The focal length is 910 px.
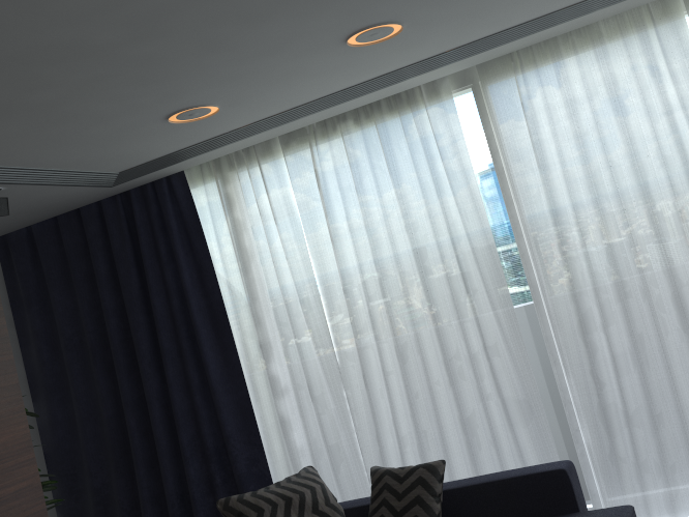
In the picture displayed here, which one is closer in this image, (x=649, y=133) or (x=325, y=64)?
(x=325, y=64)

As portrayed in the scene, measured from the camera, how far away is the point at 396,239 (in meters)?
5.24

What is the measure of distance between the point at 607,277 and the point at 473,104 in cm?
122

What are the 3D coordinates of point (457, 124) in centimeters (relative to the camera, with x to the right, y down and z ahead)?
(64, -75, 506)

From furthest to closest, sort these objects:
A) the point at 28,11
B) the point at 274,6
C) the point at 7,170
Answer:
the point at 7,170 > the point at 274,6 > the point at 28,11

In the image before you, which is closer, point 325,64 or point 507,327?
point 325,64

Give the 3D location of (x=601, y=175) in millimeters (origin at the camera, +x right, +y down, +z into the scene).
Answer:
(1349, -434, 4734)

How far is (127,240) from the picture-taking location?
5.85m

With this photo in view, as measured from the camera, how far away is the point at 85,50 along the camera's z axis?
3.14 metres

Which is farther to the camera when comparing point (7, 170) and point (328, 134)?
point (328, 134)

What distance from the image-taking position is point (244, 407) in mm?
5621

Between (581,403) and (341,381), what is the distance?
54.7 inches

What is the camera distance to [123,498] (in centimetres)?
596

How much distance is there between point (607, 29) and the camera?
4.68m

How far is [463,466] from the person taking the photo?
5.18 metres

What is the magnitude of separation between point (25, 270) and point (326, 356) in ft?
7.21

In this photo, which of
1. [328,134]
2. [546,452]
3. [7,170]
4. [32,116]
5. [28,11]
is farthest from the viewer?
[328,134]

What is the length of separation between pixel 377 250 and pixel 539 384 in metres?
1.17

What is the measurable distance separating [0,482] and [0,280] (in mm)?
2081

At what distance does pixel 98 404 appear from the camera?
19.8 ft

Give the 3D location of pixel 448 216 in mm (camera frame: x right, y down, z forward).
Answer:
(579, -237, 5059)

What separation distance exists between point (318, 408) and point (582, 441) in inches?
59.8

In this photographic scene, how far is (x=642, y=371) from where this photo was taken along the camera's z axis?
4.66 meters
